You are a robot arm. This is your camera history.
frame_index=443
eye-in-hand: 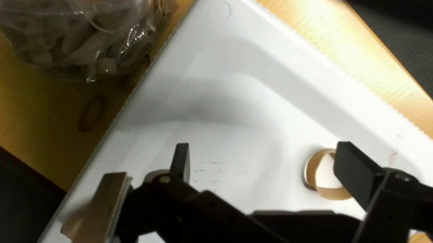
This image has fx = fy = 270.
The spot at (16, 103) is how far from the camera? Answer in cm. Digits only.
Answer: 36.9
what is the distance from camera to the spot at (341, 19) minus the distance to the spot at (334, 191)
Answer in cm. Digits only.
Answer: 11.3
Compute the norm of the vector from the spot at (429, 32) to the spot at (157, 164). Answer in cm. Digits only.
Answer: 130.5
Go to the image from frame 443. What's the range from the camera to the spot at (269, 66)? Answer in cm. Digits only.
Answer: 20.2
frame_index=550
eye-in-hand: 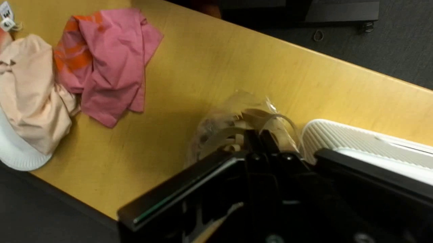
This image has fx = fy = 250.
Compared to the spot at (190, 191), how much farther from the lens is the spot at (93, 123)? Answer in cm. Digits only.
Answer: 42.3
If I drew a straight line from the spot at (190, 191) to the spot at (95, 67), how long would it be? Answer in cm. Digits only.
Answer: 42.5
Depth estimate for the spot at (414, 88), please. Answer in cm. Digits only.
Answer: 37.5
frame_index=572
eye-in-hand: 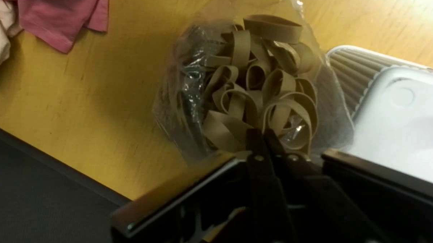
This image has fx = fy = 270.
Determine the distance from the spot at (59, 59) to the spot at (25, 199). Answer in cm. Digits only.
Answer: 29.0
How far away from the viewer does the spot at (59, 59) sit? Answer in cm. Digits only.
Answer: 41.8
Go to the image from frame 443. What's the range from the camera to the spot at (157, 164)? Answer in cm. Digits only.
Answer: 22.7
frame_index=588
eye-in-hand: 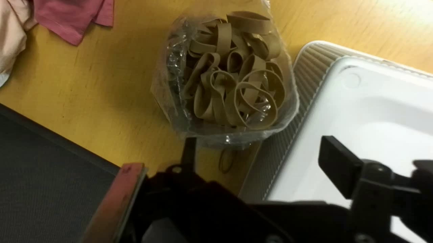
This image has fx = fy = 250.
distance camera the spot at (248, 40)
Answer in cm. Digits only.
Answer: 23.6
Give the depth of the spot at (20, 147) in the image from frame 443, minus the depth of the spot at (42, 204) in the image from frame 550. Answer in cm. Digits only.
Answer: -19.6
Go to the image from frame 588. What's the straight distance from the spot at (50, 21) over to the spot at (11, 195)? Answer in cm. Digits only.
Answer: 43.1
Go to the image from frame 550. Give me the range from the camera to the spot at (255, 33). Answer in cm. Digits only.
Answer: 42.4
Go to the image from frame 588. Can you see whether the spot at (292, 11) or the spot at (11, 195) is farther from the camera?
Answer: spot at (11, 195)
